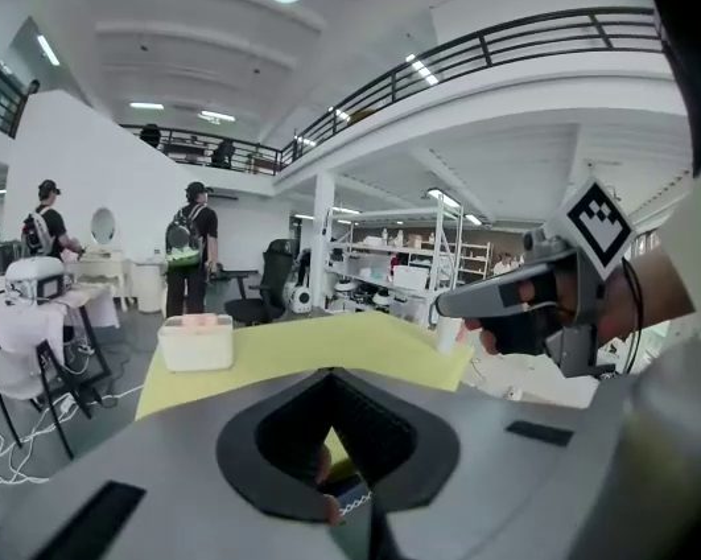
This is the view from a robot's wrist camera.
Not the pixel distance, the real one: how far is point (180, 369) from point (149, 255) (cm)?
About 324.5 centimetres, straight-line.
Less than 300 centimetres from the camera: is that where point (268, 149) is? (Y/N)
N.
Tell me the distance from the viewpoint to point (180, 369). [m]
0.414 metres or so.
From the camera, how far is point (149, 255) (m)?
Around 2.202 metres.
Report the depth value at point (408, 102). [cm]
Roughly 168.2 centimetres from the viewpoint.
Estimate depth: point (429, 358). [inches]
Close to 29.3 inches.
